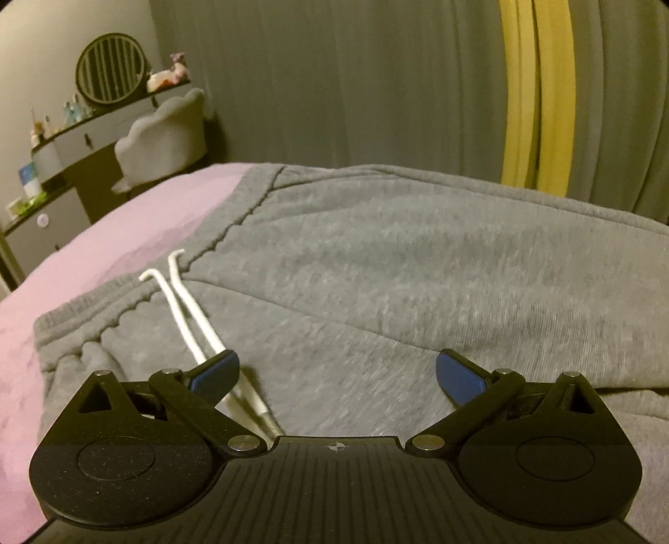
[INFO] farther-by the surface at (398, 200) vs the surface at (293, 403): 13.8 cm
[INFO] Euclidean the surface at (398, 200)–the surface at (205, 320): 19.3 cm
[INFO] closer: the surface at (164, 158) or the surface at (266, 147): the surface at (164, 158)
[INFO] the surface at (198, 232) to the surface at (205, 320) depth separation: 9.6 cm
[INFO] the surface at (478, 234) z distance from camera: 20.0 cm
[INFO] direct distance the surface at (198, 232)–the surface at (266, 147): 119.2 cm
